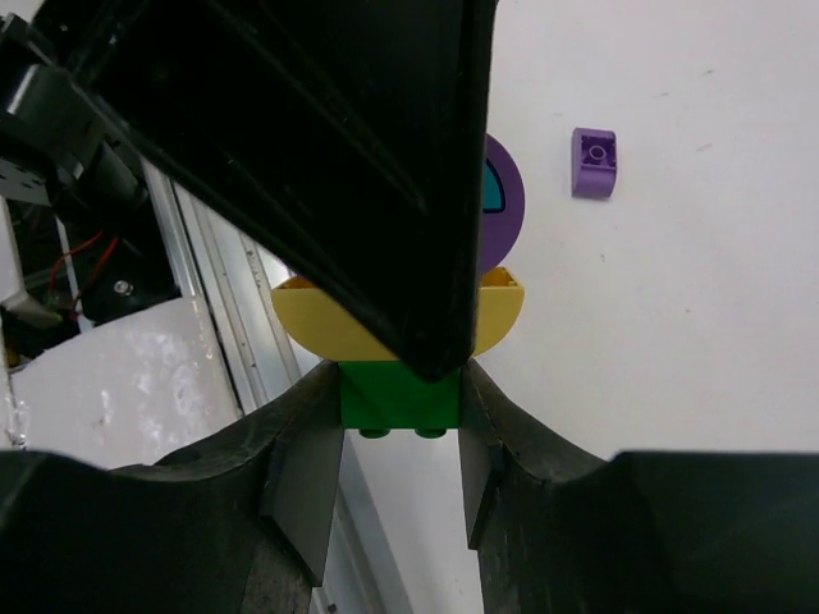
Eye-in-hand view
1. Scanning the image column by column from right to left, which do you reach first, the yellow half-round or the loose purple brick at pixel (x=594, y=163)?
The loose purple brick.
2. If a fog effect that thickens with distance were added to this image, which of the loose purple brick at pixel (x=594, y=163) or the green brick at pixel (x=399, y=397) would stay more clearly visible?
The green brick.
3. If the photo were cut along a vertical line running between the yellow half-round and the loose purple brick at pixel (x=594, y=163), which piece would hold the loose purple brick at pixel (x=594, y=163), the right or left one?
Right.
4. In a depth image where larger numbers mean farther from the camera, which would have the larger value, the loose purple brick at pixel (x=594, y=163) or the yellow half-round?
The loose purple brick.
